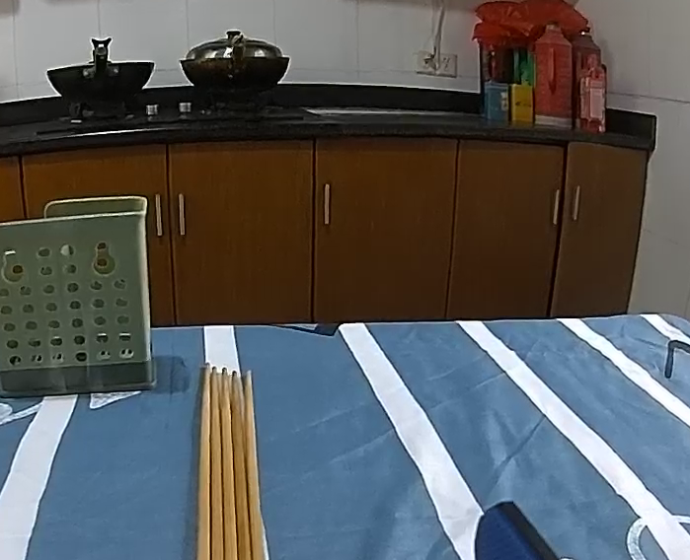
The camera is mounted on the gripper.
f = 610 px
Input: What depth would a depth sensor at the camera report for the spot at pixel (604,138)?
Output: Approximately 1.77 m.
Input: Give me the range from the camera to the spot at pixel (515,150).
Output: Approximately 1.70 m.
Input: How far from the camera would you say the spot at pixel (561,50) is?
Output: Approximately 1.83 m.
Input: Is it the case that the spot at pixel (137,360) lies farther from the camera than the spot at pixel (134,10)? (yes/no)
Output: No.
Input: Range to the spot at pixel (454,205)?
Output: Approximately 1.69 m.
